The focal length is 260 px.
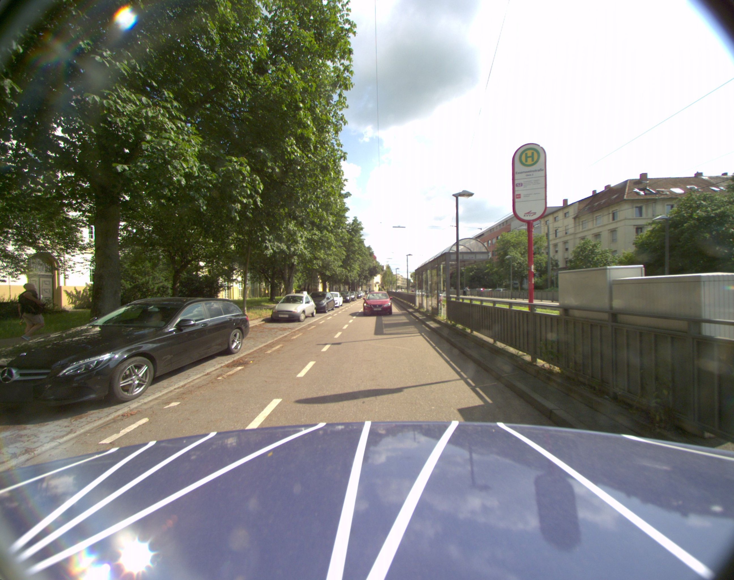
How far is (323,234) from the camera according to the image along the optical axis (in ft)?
65.3

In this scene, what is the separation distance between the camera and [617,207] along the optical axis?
42937mm

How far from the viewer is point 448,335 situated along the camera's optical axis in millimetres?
8284

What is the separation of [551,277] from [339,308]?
3639cm

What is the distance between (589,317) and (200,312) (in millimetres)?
6890

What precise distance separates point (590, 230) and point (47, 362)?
65.1 metres

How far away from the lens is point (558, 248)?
56989mm

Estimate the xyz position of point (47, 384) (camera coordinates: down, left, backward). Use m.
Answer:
(1.13, 3.98, -3.20)

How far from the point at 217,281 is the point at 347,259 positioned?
1647 cm

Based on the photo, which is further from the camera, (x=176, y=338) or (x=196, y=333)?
(x=196, y=333)

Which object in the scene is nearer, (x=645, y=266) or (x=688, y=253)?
(x=688, y=253)

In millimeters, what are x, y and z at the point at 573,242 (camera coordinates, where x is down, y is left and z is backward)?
(-10161, -41331, -51830)

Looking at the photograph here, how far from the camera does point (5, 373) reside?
319 cm

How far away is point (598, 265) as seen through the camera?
26.3m

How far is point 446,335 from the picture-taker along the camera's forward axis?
324 inches

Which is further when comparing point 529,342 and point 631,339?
point 529,342

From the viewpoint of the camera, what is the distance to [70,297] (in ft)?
72.3

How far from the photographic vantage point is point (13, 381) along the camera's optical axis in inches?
125

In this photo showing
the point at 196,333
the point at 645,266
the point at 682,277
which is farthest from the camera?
the point at 645,266

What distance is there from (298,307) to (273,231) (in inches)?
167

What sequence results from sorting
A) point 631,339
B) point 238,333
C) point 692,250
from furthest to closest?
1. point 692,250
2. point 238,333
3. point 631,339

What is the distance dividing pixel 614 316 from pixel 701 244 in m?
29.2

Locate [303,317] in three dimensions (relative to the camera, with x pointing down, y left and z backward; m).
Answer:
(1.27, 3.30, -13.18)
